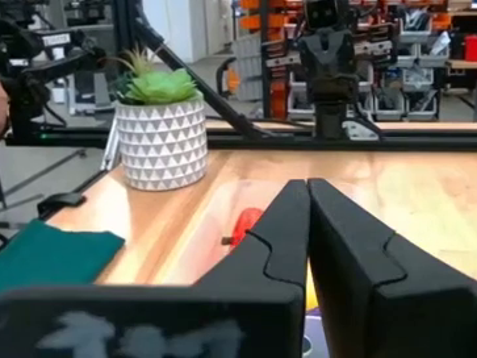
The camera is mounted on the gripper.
1. Set the gripper width for the white faceted pot: how wide is it, in cm? Round it. Number only.
12
2. Tell me the distance between the camera and the dark green cloth. Report lengths in cm. Round it. Number only.
44
